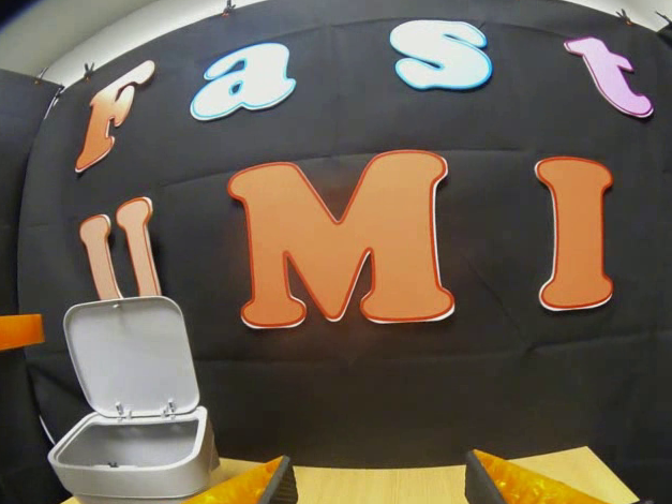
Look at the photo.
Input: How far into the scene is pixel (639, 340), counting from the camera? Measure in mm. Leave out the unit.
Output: 529
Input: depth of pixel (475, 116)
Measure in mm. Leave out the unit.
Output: 587
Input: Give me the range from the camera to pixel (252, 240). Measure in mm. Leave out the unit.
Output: 629
